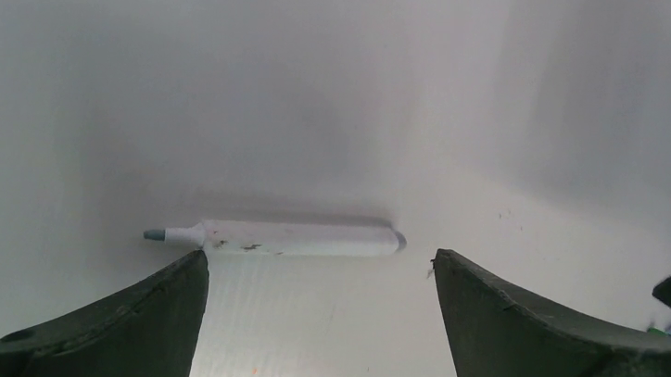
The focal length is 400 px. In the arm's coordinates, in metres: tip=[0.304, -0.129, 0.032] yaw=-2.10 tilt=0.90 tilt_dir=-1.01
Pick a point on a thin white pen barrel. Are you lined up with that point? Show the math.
Thin white pen barrel: at (235, 236)
Where the gripper would land if it went straight down: (295, 249)
Gap right in the image ≈ -0.026 m
Gap up in the image ≈ 0.008 m
Image right, in the arm's axes = (cos(yaw), sin(yaw)) = (cos(-2.10), sin(-2.10)) = (-0.505, -0.863)
Image up, in the arm's axes = (-sin(yaw), cos(yaw)) = (0.863, -0.505)
Move = gap right · image right + gap up · image up = -0.026 · (-0.505, -0.863) + 0.008 · (0.863, -0.505) = (0.020, 0.018) m
New position = tip + move = (0.304, -0.129) + (0.020, 0.018) = (0.324, -0.111) m
Distance to move = √(0.020² + 0.018²) = 0.027 m
Lined up (within 0.02 m)? 0.027 ≥ 0.02, so no
